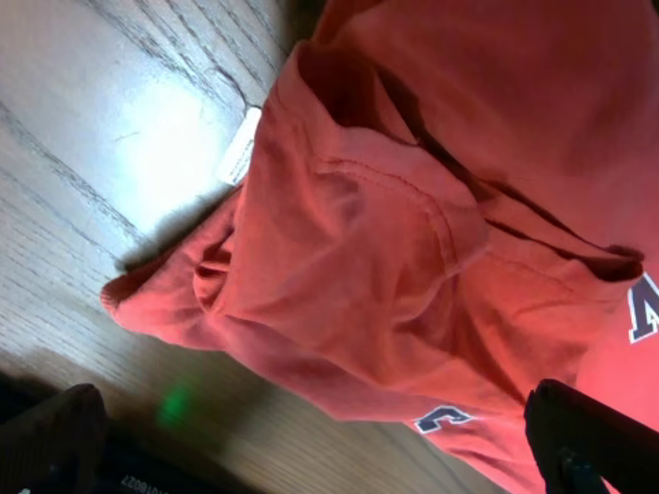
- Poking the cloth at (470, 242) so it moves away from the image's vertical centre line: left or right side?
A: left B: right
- A
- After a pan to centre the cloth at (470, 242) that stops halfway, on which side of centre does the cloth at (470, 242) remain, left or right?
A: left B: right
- B
